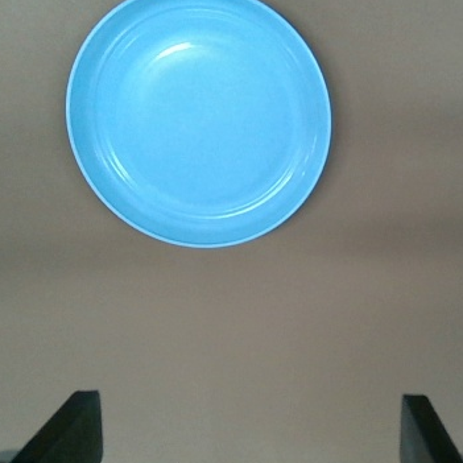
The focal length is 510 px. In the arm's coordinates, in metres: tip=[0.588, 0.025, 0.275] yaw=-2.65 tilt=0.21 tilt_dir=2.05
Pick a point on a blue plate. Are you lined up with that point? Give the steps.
Blue plate: at (197, 115)
Where the gripper would land: (273, 190)
Gap right in the image ~ -0.059 m
Gap up in the image ~ 0.061 m
Image right, in the arm's axes = (cos(yaw), sin(yaw)) = (cos(-2.65), sin(-2.65)) = (-0.882, -0.472)
Image up, in the arm's axes = (-sin(yaw), cos(yaw)) = (0.472, -0.882)
Move = gap right * image right + gap up * image up = -0.059 * (-0.882, -0.472) + 0.061 * (0.472, -0.882) = (0.081, -0.026) m
Target = tip + move = (0.588, 0.025) + (0.081, -0.026) = (0.669, -0.001) m
Length of the move = sqrt(0.081**2 + (-0.026)**2) = 0.085 m
Lined up (within 0.02 m)? 0.085 >= 0.02, so no
